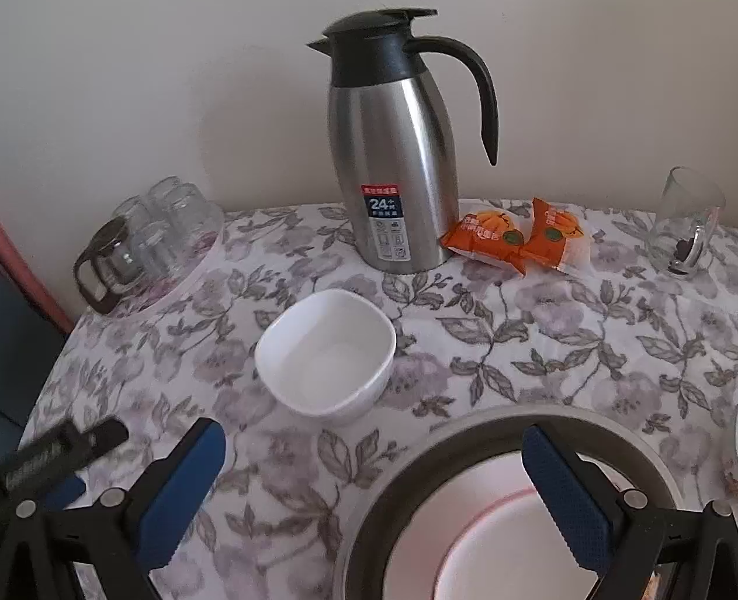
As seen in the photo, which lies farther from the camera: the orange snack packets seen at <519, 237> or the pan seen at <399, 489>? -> The orange snack packets.
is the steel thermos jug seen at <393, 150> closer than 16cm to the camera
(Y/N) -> N.
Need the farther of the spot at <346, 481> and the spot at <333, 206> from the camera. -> The spot at <333, 206>.
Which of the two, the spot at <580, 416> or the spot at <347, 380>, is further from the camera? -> The spot at <347, 380>.
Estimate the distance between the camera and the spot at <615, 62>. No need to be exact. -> ~29cm.
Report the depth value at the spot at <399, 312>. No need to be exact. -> ~37cm.
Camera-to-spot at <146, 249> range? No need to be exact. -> ~42cm.
